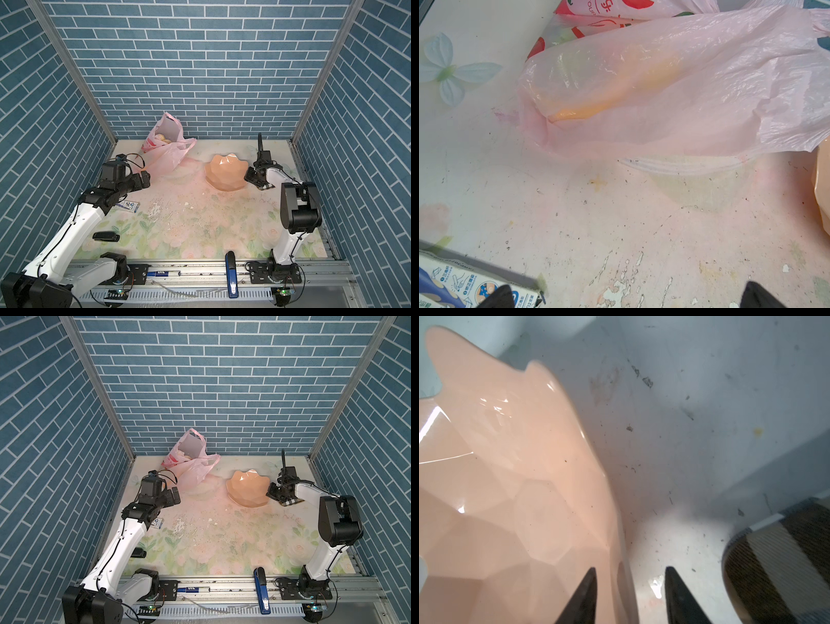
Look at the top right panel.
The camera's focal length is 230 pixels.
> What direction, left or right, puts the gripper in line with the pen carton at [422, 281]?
left
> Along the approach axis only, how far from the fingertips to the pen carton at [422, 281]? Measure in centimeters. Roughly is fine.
9 centimeters
